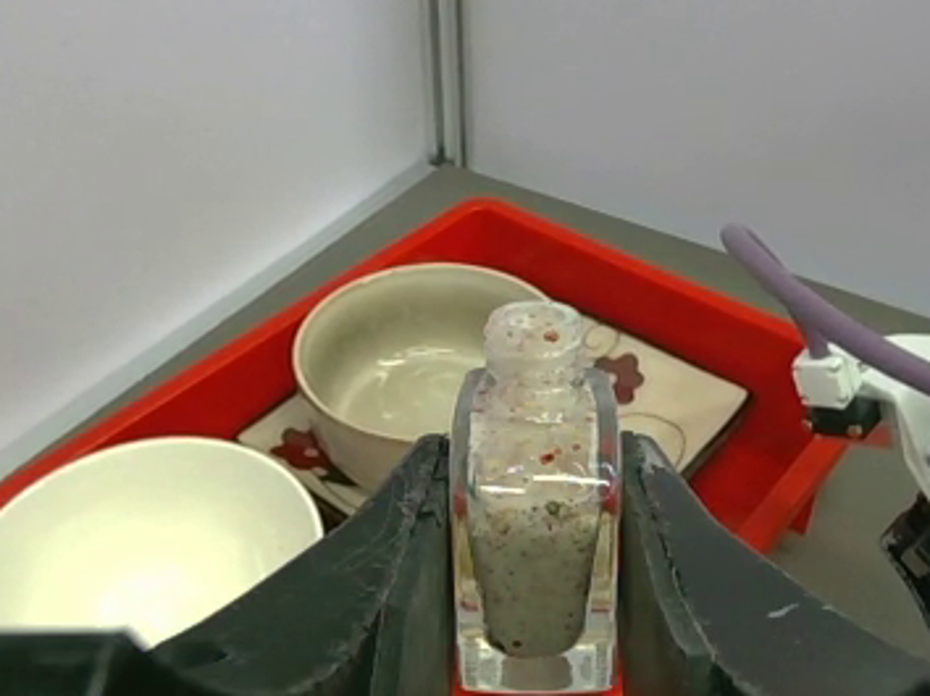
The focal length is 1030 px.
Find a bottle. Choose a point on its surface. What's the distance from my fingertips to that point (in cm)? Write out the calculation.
Where the fingertips would meet: at (537, 462), depth ≈ 14.9 cm
Bottle: at (537, 487), depth ≈ 11.9 cm
Ahead = object depth - fingertip depth = 11.9 - 14.9 = -3.0 cm
Right of the fingertips ≈ 0.0 cm
Down from the fingertips ≈ -0.1 cm
Total distance = sqrt(ahead^2 + right^2 + down^2) = sqrt((-3.0)^2 + 0.0^2 + (-0.1)^2) = 3.0 cm
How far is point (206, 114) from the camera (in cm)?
68.0
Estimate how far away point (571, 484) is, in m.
0.120
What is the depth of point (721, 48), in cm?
73.1
